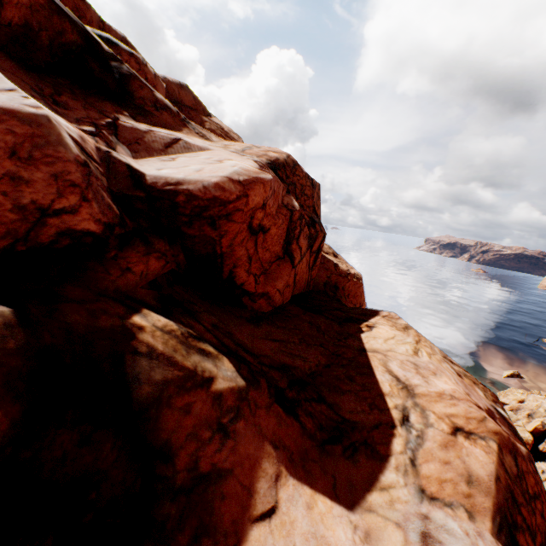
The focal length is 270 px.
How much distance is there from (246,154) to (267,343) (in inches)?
414

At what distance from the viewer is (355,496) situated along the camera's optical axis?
6.18 meters

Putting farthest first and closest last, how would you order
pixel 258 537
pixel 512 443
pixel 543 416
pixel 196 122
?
pixel 543 416 → pixel 196 122 → pixel 512 443 → pixel 258 537

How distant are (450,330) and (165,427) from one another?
6623 cm

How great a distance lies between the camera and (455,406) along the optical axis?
8312mm

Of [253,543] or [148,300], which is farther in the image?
[148,300]

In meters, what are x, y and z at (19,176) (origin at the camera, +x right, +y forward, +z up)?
(-5.85, 6.29, 2.23)

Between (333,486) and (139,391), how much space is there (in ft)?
15.9

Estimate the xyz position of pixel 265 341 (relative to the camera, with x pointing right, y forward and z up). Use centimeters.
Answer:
(-25, 942, -237)

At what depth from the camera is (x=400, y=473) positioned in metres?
6.78

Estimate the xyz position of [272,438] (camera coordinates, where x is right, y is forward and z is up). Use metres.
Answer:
(-0.01, 6.61, -4.02)

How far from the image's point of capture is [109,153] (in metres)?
8.94

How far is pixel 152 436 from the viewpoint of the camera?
5.18 metres

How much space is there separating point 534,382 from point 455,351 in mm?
10289

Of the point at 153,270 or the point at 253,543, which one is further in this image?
the point at 153,270

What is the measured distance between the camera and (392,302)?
2859 inches

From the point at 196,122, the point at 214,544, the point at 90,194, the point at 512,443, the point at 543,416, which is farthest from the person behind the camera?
the point at 543,416

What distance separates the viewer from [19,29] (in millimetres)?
11188

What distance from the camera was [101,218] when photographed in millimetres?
7215

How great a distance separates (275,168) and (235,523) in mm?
14587

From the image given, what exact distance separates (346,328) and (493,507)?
6.63m

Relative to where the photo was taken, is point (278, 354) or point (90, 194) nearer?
point (90, 194)

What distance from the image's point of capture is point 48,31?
11.6 m
